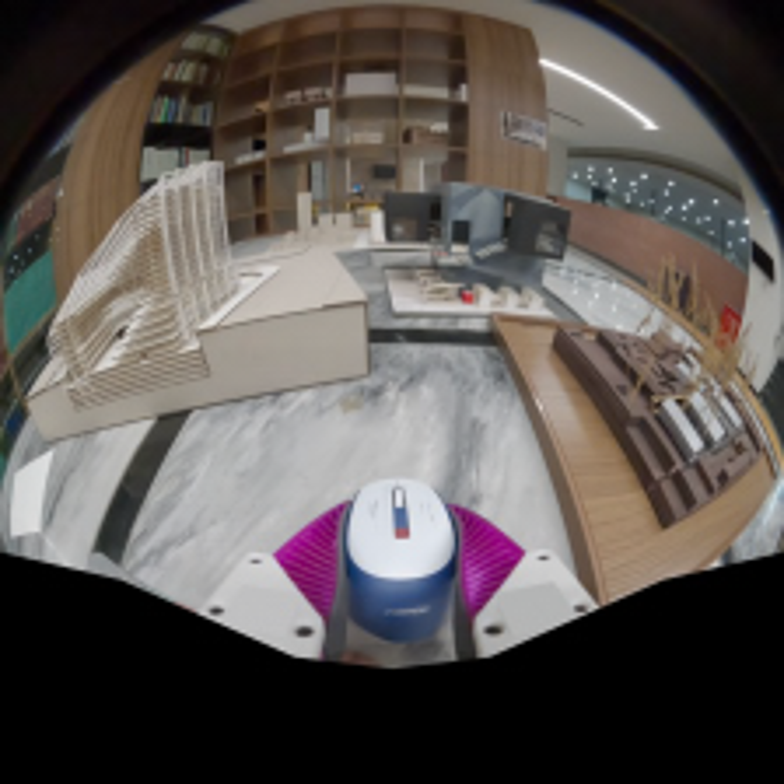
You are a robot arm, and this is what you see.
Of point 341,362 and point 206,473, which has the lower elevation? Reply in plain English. The one that's lower is point 206,473.
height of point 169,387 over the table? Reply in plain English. Measured up from the table, point 169,387 is at 32mm.
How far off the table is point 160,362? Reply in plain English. Relative to the table, the height of point 160,362 is 62mm.
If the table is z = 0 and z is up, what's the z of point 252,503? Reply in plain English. Point 252,503 is 0mm above the table.
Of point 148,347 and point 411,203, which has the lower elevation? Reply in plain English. The one that's lower is point 148,347.
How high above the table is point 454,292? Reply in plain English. Point 454,292 is 23mm above the table.
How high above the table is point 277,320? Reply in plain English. Relative to the table, the height of point 277,320 is 80mm.
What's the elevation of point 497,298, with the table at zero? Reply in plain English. Measured up from the table, point 497,298 is at 25mm.
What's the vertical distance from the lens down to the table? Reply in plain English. The lens's height over the table is 192mm.
